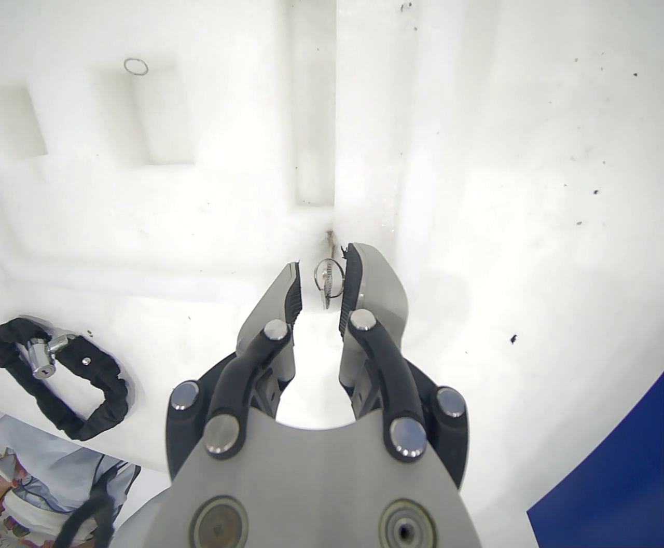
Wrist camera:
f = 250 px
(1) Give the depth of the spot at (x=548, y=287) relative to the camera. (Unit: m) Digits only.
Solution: 0.160
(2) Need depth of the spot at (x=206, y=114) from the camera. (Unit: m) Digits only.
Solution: 0.119
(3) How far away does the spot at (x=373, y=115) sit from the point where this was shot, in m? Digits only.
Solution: 0.107
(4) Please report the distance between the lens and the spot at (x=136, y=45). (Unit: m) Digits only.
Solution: 0.109
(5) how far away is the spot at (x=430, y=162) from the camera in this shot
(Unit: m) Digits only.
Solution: 0.115
